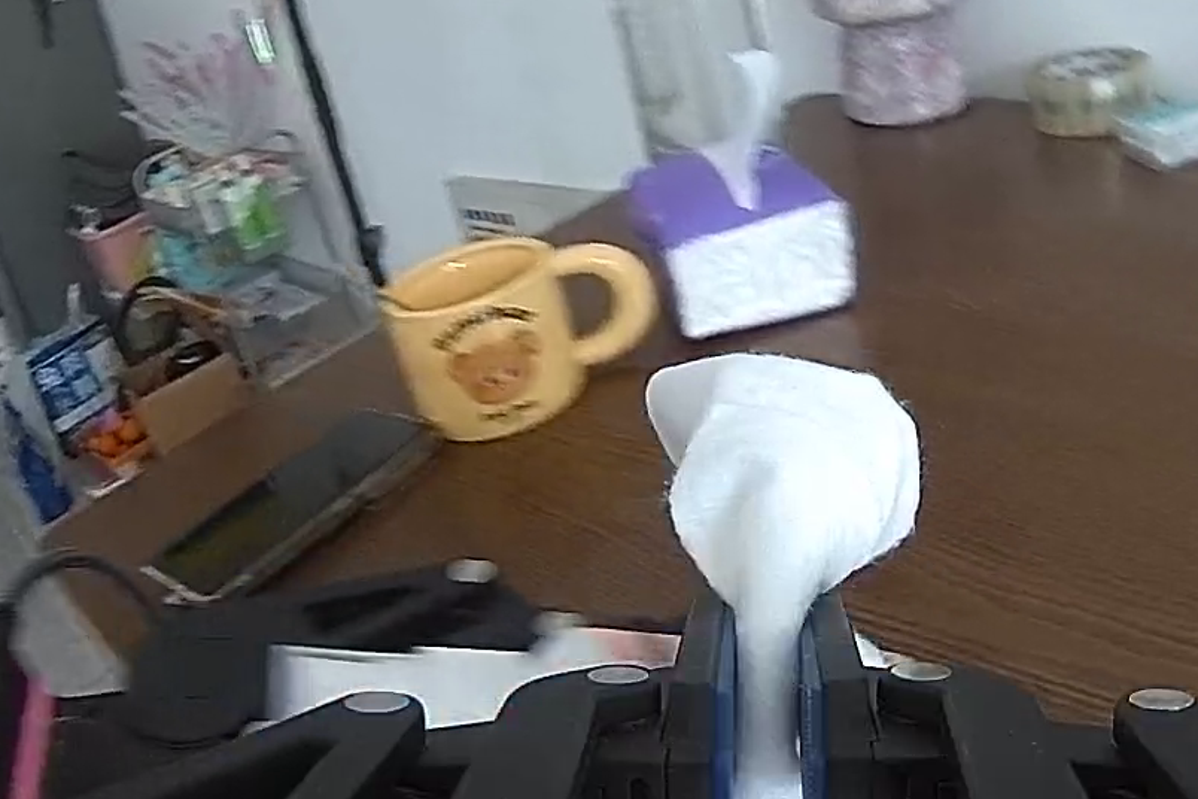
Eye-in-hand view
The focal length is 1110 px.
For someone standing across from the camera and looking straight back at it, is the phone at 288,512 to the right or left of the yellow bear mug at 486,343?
right
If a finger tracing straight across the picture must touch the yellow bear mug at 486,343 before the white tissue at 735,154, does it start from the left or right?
left
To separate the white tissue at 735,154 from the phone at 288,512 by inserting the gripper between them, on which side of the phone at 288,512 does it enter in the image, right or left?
right
